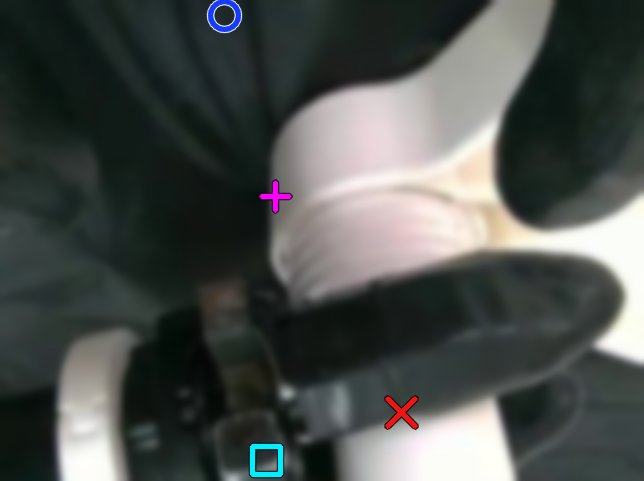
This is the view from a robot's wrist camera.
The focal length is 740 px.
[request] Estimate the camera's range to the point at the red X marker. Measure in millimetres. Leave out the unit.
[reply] 130
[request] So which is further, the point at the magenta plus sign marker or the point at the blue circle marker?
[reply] point at the magenta plus sign marker
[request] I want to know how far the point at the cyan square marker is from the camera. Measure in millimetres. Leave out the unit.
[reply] 127
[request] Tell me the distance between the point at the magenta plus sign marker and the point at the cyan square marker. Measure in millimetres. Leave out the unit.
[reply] 89
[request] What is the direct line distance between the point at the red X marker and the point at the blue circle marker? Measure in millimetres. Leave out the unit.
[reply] 102
